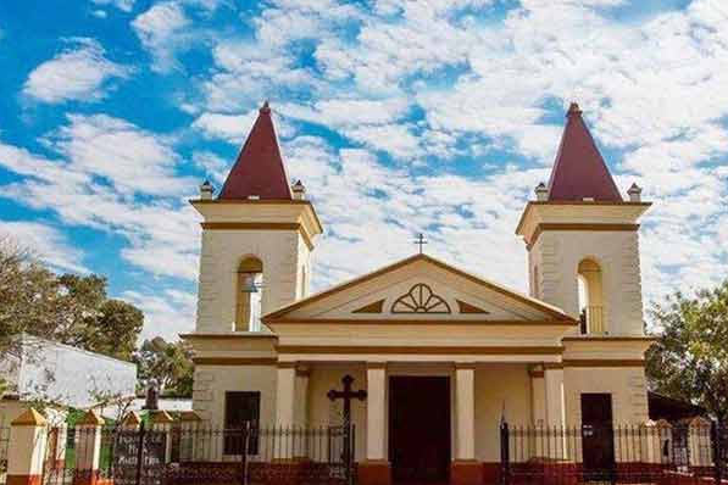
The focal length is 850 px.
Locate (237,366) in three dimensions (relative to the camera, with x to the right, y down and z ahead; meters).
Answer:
(-3.60, 3.51, 23.99)

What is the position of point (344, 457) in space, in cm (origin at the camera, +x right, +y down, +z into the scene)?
(-37, 403, 1591)

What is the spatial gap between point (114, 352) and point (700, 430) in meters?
46.1

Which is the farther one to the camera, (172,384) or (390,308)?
(172,384)

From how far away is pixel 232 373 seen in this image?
23973mm

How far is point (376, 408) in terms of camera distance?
69.5ft

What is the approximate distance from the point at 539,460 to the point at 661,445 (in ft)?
12.4

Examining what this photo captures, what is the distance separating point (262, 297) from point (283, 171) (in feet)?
13.2

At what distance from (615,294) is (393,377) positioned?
277 inches

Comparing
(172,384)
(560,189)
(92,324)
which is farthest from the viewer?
(172,384)

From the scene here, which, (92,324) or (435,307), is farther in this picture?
(92,324)

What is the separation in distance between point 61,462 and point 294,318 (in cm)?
660

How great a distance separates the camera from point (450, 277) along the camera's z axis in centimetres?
2232

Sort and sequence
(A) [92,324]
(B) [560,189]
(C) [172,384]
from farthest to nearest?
(C) [172,384]
(A) [92,324]
(B) [560,189]

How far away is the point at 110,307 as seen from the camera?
2338 inches

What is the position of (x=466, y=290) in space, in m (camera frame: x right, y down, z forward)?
(2.68, 1.26, 22.28)

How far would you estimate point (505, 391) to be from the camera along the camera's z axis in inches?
929

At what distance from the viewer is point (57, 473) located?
18.4m

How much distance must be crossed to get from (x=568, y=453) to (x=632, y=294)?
5530 millimetres

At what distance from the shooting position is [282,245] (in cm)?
2501

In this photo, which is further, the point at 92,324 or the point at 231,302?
the point at 92,324

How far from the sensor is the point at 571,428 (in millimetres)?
22958

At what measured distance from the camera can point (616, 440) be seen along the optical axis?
2384 cm
